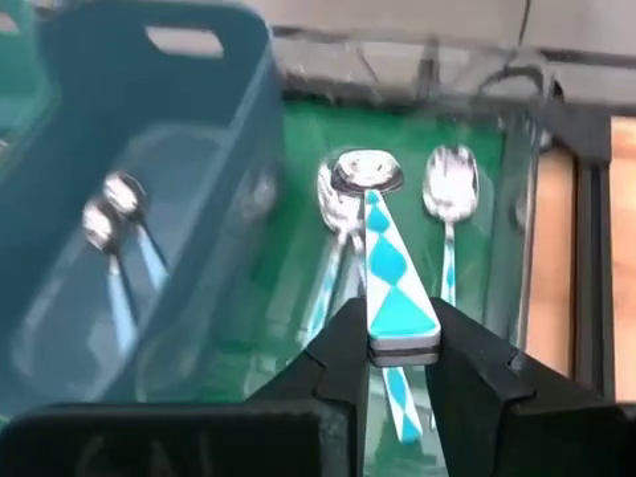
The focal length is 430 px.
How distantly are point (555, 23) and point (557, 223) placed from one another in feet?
5.40

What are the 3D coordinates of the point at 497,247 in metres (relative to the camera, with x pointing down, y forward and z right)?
(0.006, 0.292, 0.126)

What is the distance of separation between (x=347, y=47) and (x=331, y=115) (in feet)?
0.20

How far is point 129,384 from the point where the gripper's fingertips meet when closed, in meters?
0.13

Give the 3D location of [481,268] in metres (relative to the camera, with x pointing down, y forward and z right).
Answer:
(0.021, 0.289, 0.114)

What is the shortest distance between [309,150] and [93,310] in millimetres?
205

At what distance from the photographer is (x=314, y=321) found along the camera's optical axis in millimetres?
291

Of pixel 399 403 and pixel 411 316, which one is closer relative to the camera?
pixel 411 316

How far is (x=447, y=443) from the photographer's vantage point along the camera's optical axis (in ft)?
0.27

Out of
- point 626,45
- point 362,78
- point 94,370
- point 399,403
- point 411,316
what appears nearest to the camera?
point 411,316

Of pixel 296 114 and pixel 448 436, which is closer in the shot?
pixel 448 436

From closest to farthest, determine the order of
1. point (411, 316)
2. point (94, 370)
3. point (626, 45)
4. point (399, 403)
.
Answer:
point (411, 316)
point (399, 403)
point (94, 370)
point (626, 45)

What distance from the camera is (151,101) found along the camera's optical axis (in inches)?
15.13

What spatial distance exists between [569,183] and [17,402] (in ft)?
1.36

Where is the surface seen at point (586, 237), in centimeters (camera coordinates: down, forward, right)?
(-0.1, 27.9, 18.4)

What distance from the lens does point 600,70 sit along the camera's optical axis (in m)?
1.39

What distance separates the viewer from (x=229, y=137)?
0.757ft

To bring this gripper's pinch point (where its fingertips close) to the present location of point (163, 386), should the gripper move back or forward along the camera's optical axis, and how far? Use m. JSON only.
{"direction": "forward", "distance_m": 0.110}

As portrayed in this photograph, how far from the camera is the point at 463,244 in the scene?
0.30m

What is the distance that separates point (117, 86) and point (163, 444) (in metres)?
0.39

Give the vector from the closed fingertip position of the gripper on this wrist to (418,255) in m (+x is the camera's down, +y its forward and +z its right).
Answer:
(-0.008, 0.195, 0.052)

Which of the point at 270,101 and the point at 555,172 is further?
the point at 555,172

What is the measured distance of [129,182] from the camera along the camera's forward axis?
36.4 centimetres

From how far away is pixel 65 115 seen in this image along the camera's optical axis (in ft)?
1.12

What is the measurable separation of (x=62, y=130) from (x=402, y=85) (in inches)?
10.51

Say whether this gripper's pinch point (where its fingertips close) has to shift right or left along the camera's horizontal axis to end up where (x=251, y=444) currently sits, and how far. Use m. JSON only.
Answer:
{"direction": "left", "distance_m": 0.025}

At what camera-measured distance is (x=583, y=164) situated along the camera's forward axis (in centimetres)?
30.4
